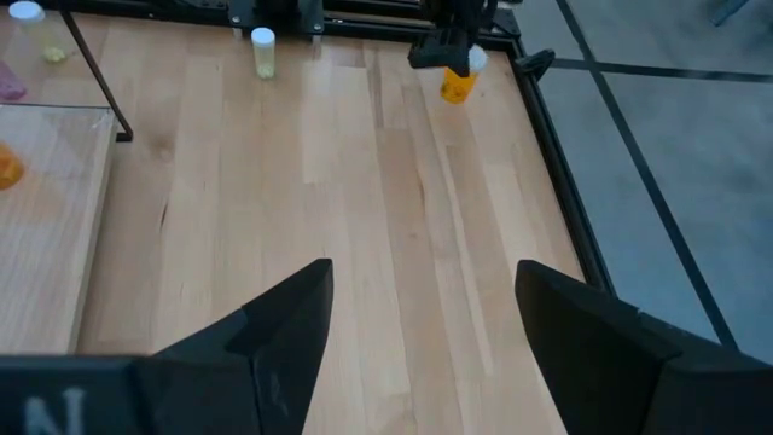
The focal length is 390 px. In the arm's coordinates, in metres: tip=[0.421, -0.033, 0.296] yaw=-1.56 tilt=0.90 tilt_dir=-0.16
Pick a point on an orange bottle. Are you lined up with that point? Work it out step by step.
Orange bottle: at (12, 168)
Spot straight below the gripper: (335, 391)
Error right in the picture: about -0.299 m
Error up in the picture: about 0.165 m
Picture right, in the arm's axes = (cos(yaw), sin(yaw)) = (cos(-1.56), sin(-1.56)) = (0.011, -1.000)
Picture up, in the arm's axes = (-sin(yaw), cos(yaw)) = (1.000, 0.011)
Move = error right * picture right + error up * picture up = -0.299 * (0.011, -1.000) + 0.165 * (1.000, 0.011) = (0.162, 0.301) m
New position = tip + move = (0.421, -0.033) + (0.162, 0.301) = (0.583, 0.268) m
Length of the move = sqrt(0.162^2 + 0.301^2) = 0.342 m
Lined up (within 0.02 m)? 0.342 >= 0.02, so no
